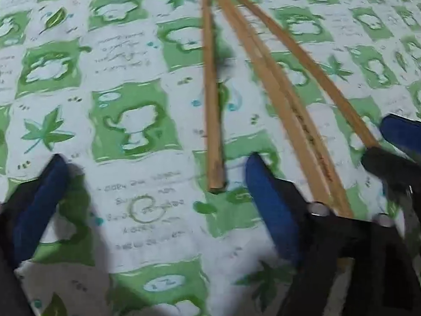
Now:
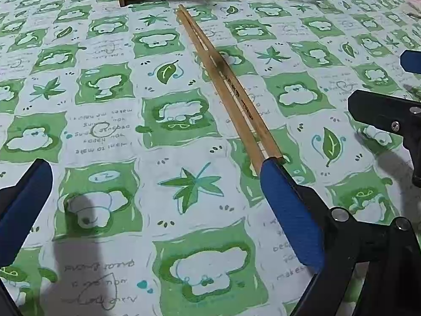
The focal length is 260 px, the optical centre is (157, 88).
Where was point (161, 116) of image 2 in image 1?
[224, 182]
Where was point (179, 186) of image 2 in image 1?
[256, 282]
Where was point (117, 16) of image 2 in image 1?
out of view
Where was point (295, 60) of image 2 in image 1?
[358, 78]
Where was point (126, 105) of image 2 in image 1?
[171, 164]
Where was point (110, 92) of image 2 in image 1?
[144, 139]
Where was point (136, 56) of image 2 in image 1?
[169, 68]
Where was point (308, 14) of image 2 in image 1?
[356, 3]
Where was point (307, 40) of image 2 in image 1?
[362, 44]
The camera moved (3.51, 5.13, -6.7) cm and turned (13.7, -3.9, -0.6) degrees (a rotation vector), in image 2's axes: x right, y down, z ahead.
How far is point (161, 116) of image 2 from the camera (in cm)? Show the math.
In image 1: (224, 182)
Lens distortion: too large to triangulate
Estimated depth: about 16.3 cm
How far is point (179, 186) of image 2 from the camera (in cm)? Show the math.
In image 1: (256, 282)
Lens distortion: too large to triangulate
Estimated depth: about 12.4 cm
